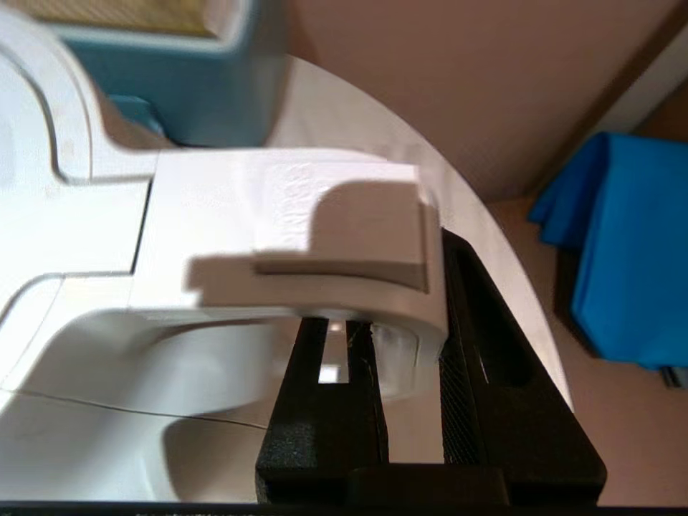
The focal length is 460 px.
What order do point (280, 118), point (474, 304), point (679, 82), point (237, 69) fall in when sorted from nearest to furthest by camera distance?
1. point (474, 304)
2. point (237, 69)
3. point (280, 118)
4. point (679, 82)

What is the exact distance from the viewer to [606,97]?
0.49 meters

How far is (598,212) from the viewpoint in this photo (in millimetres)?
438

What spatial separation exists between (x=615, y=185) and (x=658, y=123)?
0.13 metres

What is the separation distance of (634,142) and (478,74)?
168 millimetres

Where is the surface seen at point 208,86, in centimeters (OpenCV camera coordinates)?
(-7.0, -8.9, 24.3)

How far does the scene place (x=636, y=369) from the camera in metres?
0.51

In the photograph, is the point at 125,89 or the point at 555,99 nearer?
the point at 125,89

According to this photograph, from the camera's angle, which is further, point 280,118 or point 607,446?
point 607,446

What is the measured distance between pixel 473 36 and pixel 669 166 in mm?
237

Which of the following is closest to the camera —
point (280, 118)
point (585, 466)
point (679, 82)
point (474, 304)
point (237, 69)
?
point (585, 466)

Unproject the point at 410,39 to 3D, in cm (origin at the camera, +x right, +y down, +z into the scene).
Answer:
(5.8, -18.9, 39.6)

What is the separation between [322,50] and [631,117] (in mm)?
355

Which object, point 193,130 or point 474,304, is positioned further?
point 193,130

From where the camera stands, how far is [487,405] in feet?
0.25

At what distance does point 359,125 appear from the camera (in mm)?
304

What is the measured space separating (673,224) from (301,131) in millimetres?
386

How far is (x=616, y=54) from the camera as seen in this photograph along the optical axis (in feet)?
1.43

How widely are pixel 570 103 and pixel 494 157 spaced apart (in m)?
0.12

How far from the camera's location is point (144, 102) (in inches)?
10.09

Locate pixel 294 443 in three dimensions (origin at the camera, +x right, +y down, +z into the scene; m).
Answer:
(-0.008, 0.029, 0.073)

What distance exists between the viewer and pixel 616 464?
48.0 cm

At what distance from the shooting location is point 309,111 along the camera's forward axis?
0.31 metres
